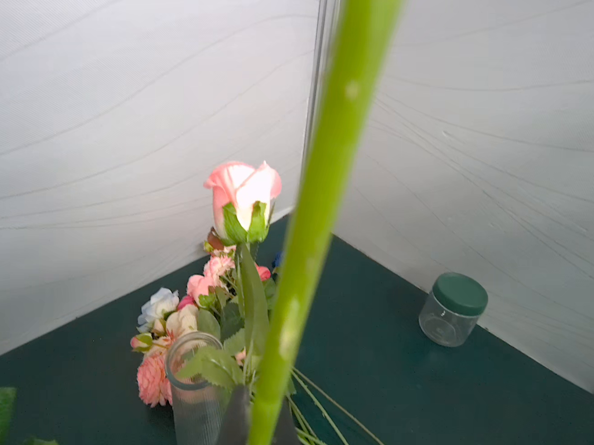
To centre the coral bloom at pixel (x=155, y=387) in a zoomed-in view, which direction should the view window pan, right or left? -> left
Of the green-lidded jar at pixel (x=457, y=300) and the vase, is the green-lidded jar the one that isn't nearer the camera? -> yes
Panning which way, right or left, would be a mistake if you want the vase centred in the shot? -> right
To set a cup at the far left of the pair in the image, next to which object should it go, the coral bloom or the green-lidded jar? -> the coral bloom
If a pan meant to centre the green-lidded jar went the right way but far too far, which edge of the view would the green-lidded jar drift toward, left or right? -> left
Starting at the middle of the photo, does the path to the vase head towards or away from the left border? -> towards
